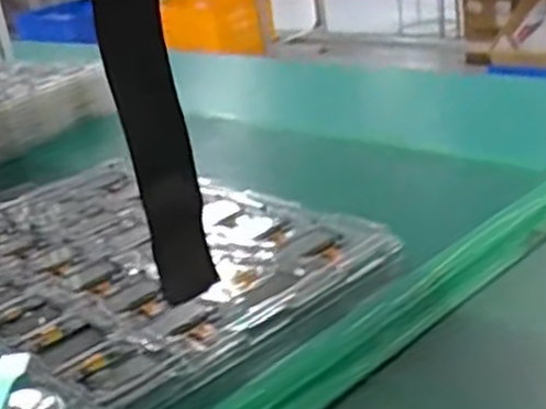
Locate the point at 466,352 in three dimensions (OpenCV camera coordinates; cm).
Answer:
(12.5, 9.6, 55.1)

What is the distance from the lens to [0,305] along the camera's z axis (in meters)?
0.596

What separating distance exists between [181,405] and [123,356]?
5.7 centimetres

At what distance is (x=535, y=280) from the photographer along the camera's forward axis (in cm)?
60.6

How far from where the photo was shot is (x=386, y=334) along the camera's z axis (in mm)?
535

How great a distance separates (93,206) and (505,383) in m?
0.388

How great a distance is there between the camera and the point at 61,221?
28.79 inches

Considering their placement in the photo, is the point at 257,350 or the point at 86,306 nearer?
the point at 257,350

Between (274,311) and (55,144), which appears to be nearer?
(274,311)

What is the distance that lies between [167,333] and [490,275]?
23.1 cm

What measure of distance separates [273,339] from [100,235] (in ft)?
0.747

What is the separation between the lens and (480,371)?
54.3cm

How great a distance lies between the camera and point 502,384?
1.771ft

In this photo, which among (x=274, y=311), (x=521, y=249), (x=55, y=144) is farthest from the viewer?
(x=55, y=144)

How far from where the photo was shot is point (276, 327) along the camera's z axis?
53.3cm

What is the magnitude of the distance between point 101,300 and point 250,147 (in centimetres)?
34.8

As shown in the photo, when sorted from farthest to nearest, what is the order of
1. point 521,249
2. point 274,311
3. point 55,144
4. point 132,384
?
point 55,144, point 521,249, point 274,311, point 132,384

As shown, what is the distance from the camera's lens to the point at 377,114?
5.400 feet

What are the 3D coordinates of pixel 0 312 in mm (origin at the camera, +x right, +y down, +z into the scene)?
(-193, 77, 586)

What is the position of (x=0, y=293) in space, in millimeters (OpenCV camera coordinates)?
(-202, 66, 611)

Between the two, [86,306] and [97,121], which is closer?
[86,306]

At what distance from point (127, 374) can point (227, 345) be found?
0.064 metres

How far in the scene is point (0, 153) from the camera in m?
0.946
